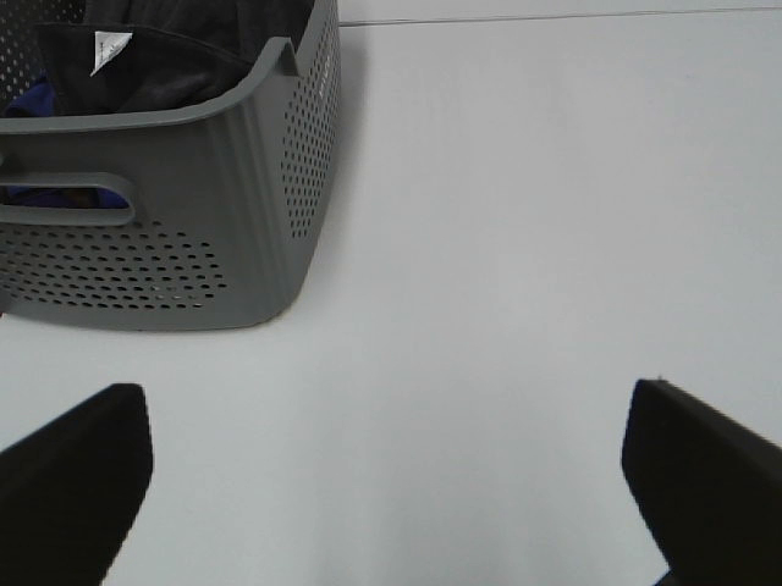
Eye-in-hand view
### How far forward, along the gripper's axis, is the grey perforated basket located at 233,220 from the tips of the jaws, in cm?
22.3 centimeters

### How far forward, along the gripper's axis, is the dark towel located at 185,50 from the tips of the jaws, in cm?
36.4 centimeters

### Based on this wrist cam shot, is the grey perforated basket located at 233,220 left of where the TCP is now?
Yes

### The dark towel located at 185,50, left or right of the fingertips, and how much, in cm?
14.1 centimeters left

